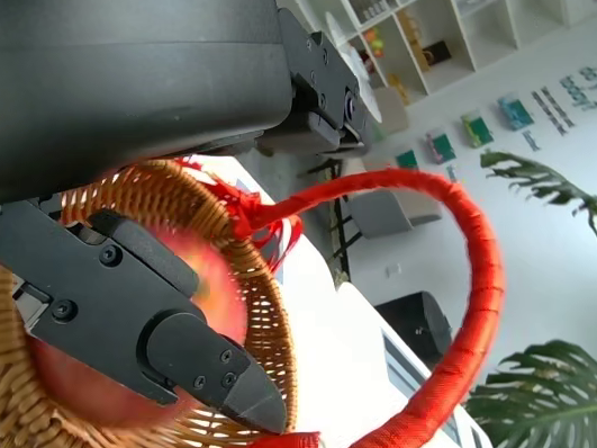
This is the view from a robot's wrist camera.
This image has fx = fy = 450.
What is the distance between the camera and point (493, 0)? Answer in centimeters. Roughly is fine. Depth: 345 cm.
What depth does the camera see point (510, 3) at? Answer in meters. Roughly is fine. Somewhere near 3.50 m.
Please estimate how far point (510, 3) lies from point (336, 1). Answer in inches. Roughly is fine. Roughly 54 in in a straight line.
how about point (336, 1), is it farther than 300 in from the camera No
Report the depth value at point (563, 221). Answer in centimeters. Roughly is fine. Estimated at 261 cm.
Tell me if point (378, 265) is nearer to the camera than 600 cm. Yes
